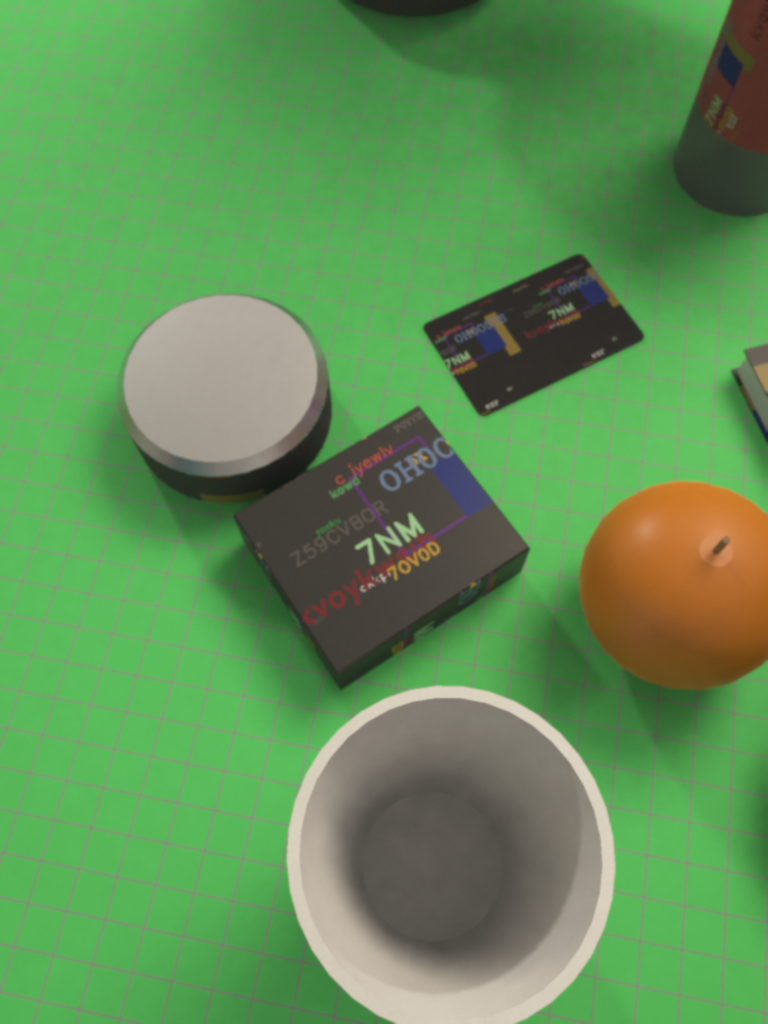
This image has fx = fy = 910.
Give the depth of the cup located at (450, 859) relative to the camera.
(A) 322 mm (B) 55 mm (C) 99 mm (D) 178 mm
A
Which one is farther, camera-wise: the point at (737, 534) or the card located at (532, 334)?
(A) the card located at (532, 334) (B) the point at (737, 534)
A
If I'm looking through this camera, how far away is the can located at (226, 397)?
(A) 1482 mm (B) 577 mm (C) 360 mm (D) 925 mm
C
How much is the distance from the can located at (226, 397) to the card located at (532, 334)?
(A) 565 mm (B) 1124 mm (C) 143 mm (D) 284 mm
C
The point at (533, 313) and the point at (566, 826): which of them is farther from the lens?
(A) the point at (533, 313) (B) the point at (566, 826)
A
